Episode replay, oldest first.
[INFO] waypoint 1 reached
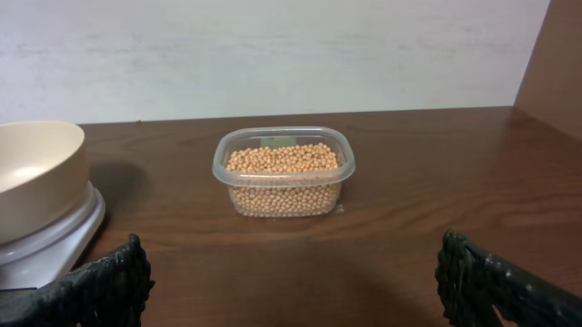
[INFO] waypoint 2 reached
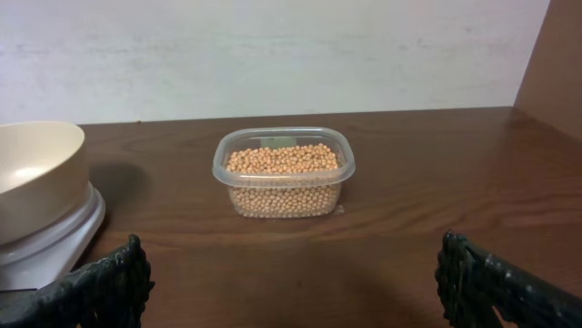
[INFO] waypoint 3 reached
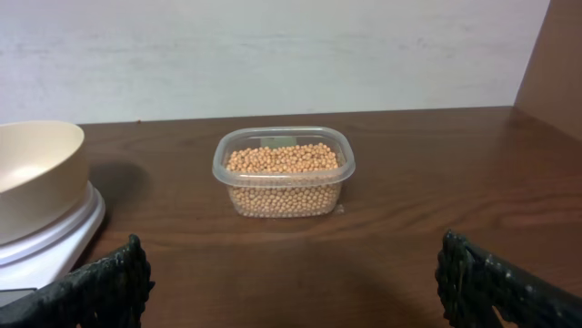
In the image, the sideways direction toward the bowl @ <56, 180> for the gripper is left.
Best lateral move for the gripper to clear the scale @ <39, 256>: right.
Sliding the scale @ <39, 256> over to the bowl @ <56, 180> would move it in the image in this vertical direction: up.
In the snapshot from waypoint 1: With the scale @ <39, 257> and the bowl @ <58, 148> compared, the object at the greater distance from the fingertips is the bowl.
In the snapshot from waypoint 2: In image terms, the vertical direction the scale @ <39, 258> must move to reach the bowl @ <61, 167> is up.
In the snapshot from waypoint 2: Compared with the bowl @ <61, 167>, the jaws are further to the right in the image.
